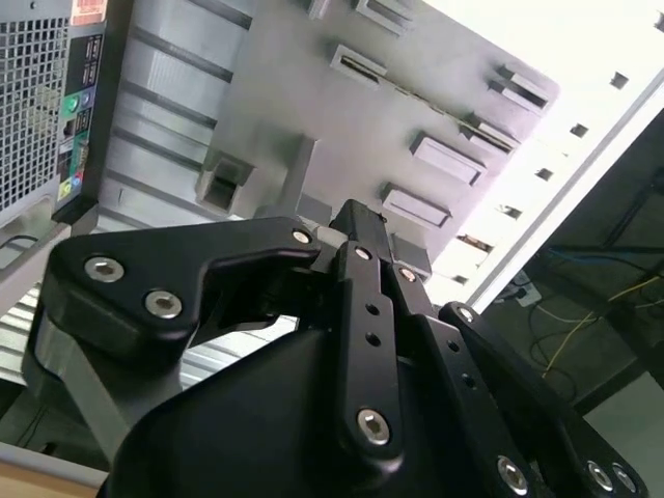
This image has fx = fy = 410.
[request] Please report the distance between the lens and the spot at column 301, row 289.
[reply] about 11.3 cm
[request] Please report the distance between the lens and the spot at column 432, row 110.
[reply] about 30.2 cm
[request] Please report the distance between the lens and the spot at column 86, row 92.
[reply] about 28.5 cm
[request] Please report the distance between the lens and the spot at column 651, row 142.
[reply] about 107.1 cm
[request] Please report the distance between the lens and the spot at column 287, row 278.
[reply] about 11.0 cm
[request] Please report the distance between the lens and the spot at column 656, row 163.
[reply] about 109.4 cm
